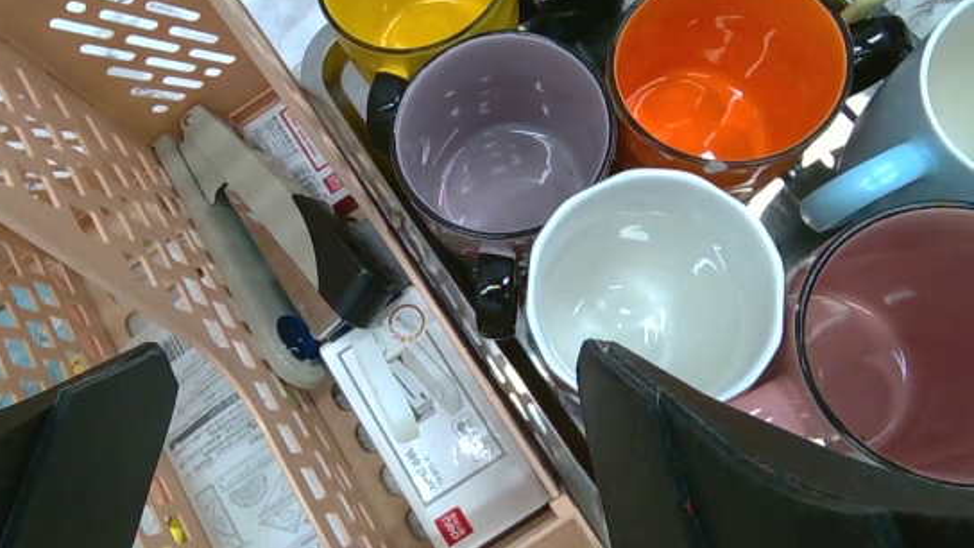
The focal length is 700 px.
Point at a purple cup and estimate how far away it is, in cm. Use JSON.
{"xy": [505, 126], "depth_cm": 34.9}
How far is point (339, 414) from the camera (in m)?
0.347
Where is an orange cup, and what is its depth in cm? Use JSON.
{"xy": [729, 59], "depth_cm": 32.0}
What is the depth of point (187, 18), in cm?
30.5
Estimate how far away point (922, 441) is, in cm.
27.3
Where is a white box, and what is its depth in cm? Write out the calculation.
Location: (466, 477)
Edges: (370, 330), (499, 533)
Apparent size = sqrt((499 - 370)^2 + (533 - 330)^2) = 241 px
Actual size ≈ 10.2 cm
Depth = focal length * actual size / apparent size = 700 * 10.2 / 241 = 29.6 cm
